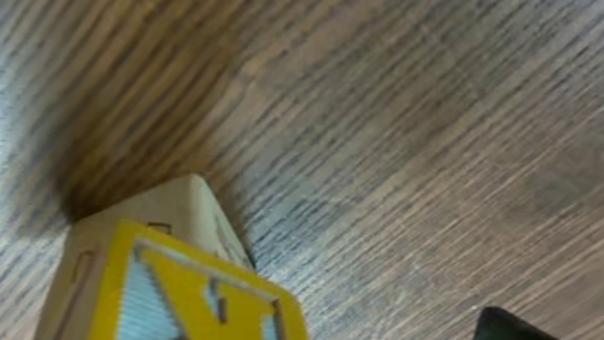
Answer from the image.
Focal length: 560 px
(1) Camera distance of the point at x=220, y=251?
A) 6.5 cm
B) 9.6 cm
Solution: B
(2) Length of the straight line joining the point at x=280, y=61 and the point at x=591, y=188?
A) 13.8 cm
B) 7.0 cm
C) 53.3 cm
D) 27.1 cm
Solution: B
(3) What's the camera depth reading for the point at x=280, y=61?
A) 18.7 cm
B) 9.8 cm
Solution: B
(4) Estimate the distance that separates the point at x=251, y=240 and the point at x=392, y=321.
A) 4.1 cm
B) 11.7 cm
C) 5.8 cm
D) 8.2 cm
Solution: A
